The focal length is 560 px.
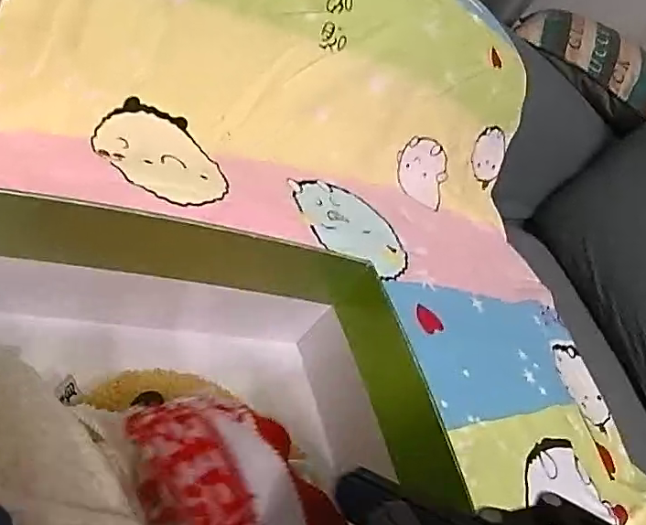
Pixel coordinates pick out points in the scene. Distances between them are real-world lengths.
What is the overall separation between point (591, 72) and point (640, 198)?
290mm

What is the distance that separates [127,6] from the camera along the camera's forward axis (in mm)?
334

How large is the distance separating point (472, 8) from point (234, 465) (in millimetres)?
600

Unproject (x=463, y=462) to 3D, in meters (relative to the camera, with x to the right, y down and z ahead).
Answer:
(0.091, 0.119, 0.327)

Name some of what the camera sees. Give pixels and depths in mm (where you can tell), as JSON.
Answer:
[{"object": "bedsheet", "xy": [12, 40], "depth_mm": 289}, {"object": "cream fluffy cloth", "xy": [4, 480], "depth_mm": 96}, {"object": "yellow plush toy", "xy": [157, 397]}, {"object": "green box", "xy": [49, 227], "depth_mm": 191}]

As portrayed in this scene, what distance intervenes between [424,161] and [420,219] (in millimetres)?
76

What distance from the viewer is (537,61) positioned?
32.41 inches

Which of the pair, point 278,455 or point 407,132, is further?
point 407,132

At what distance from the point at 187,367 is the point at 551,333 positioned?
1.412 ft

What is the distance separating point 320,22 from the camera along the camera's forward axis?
44.3cm

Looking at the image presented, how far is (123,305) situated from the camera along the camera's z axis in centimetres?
23.7

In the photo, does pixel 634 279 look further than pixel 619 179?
No

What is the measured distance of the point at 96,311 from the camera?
0.763 feet

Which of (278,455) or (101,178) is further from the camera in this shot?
(101,178)

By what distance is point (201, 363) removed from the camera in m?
0.262

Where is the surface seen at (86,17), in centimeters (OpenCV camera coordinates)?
(-14.1, -16.6, 31.8)

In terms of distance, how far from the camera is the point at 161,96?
38.0 centimetres

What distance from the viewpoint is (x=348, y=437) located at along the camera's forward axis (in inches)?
10.45
